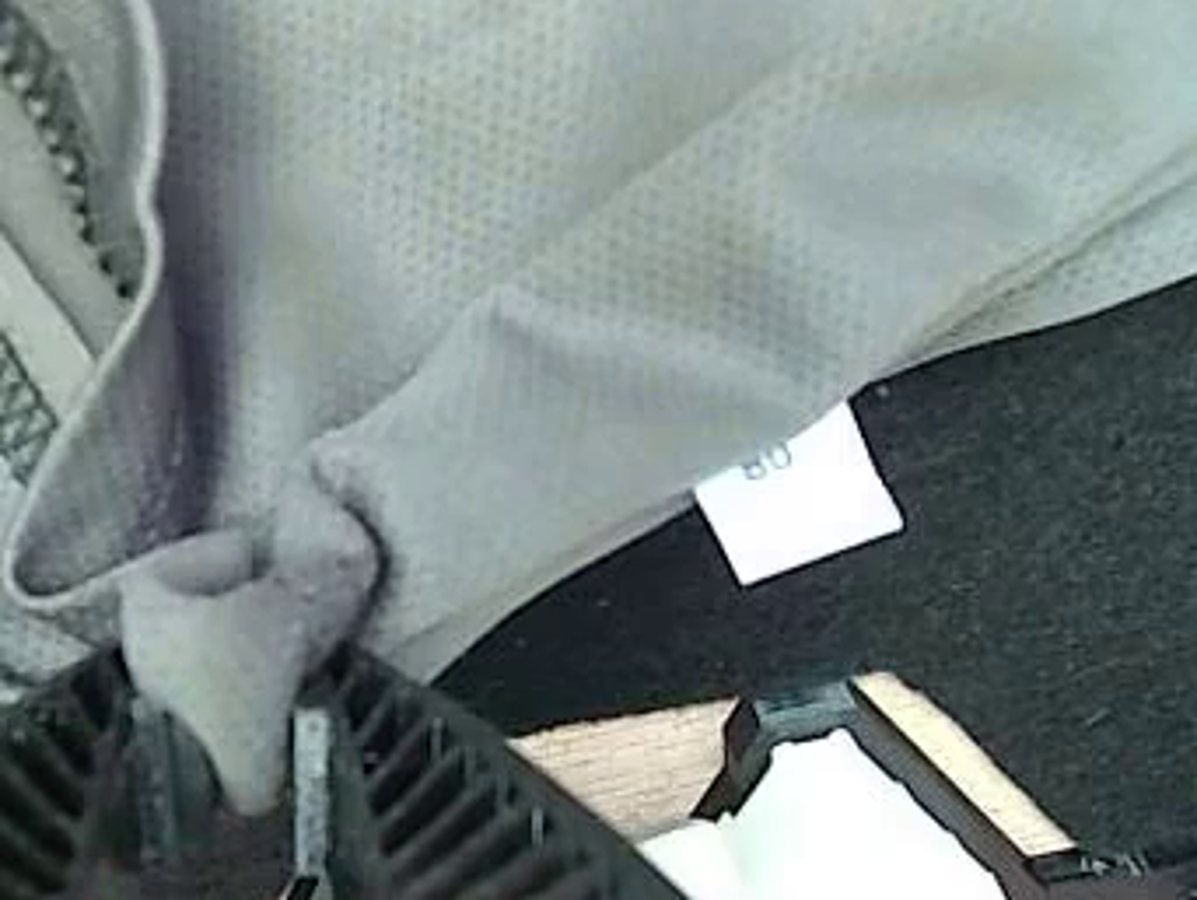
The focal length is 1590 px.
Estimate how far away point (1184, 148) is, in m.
0.149
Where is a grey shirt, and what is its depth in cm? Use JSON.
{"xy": [526, 85], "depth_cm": 14.1}
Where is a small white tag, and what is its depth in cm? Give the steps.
Position in the image: (803, 492)
Edge pixels: (717, 544), (874, 466)
Apparent span = √((874 - 717)² + (544 - 466)²) = 175 px
True span ≈ 1.9 cm
Depth = focal length × true span / apparent span = 1590 × 1.9 / 175 = 17.3 cm
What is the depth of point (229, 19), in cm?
13.6
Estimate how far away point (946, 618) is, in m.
0.189
